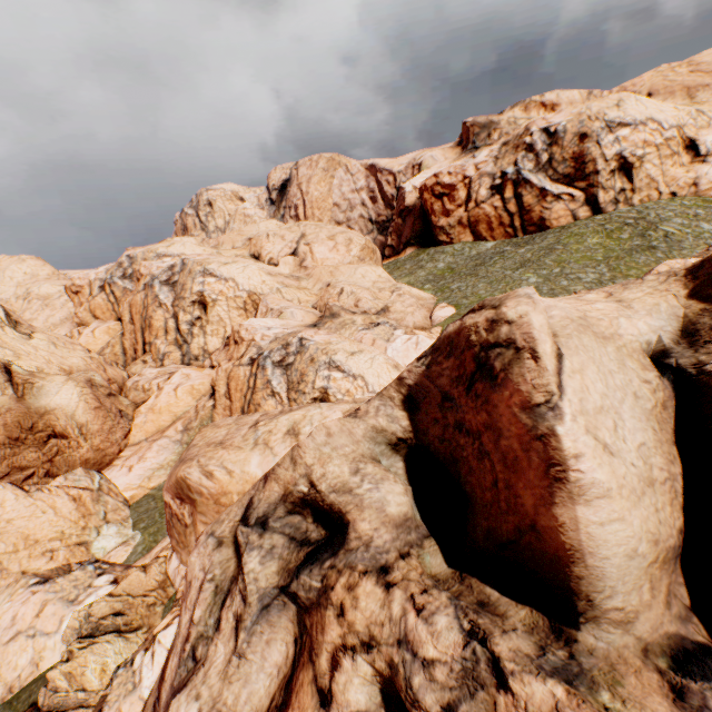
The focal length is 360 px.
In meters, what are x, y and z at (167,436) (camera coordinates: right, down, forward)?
(-14.62, 6.25, 27.59)

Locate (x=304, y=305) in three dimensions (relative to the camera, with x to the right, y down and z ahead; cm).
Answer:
(-625, -612, 4303)

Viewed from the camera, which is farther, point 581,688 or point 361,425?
point 361,425

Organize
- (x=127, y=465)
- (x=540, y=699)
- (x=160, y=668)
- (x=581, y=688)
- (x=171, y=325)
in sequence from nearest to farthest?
(x=540, y=699), (x=581, y=688), (x=160, y=668), (x=127, y=465), (x=171, y=325)

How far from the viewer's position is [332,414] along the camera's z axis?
25.2ft

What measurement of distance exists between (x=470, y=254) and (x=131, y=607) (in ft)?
174

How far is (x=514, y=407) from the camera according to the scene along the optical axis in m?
3.06

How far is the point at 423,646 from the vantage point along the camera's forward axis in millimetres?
2707

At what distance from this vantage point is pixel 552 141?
4697 centimetres

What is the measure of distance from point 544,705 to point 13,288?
83.0 m

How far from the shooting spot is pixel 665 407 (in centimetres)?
334

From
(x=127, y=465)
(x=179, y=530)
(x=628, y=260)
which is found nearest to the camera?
(x=179, y=530)

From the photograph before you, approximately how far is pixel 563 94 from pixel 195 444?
81866mm

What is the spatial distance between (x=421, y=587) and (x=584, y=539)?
147 cm

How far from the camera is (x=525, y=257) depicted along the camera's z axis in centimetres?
4231

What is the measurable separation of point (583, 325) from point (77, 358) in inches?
1501

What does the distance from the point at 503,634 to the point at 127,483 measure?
94.5 feet

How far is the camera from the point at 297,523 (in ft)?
15.4

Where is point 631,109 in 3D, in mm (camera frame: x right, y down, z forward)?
(33886, -30326, 43812)

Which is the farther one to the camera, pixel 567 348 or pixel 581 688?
pixel 567 348

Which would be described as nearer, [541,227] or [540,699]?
[540,699]

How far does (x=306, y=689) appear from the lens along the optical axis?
3178 millimetres

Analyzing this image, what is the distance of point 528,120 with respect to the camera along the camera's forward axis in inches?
2475
